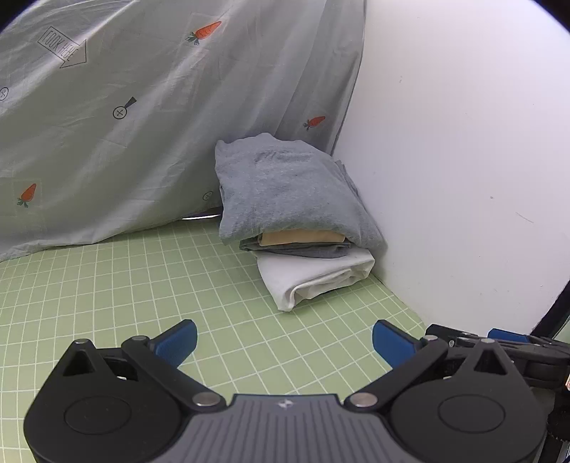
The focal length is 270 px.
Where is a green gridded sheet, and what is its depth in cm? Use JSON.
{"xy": [117, 288], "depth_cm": 41.6}
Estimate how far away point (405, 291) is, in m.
0.536
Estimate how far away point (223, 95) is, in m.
0.455
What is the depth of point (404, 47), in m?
0.396
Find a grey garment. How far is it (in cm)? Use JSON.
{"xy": [305, 249], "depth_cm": 48.5}
